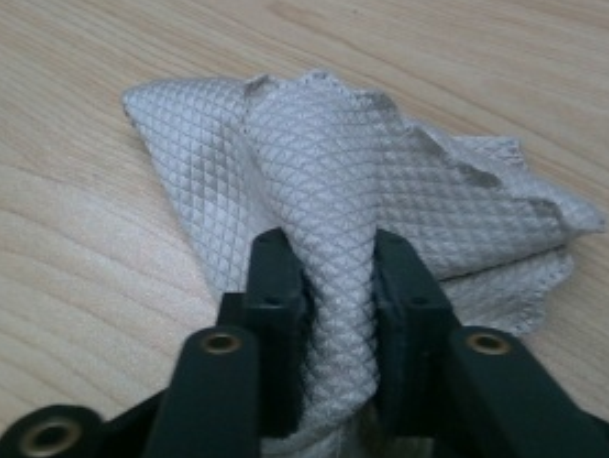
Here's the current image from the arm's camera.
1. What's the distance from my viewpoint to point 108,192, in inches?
5.2 inches or so.
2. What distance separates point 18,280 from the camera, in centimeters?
It's about 12.1 centimeters away.
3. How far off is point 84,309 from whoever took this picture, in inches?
That's 4.6 inches.
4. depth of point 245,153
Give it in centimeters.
Close to 10.4 centimeters.
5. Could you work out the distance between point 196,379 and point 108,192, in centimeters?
The distance is about 8.9 centimeters.
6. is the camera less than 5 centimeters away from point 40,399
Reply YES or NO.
NO
